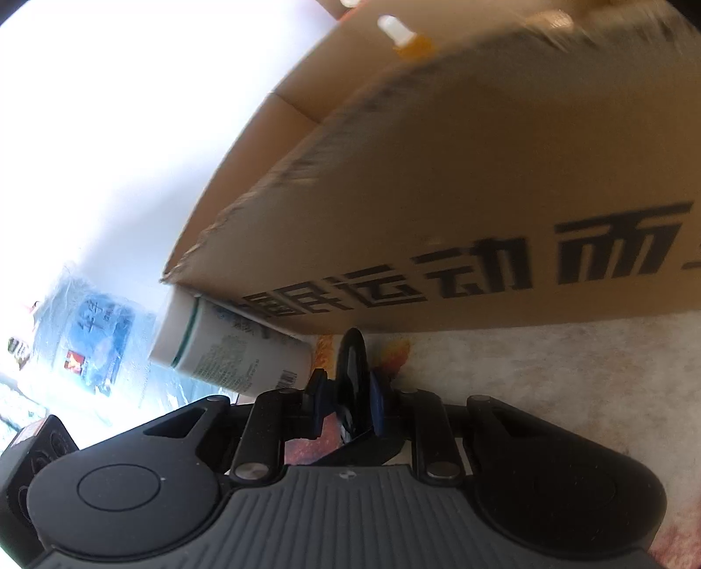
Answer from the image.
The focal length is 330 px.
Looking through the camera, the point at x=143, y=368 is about 446 millimetres away.
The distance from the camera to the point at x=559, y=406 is 94 millimetres.
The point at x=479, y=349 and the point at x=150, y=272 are 754 millimetres apart.
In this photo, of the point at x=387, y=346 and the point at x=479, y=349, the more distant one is the point at x=387, y=346.
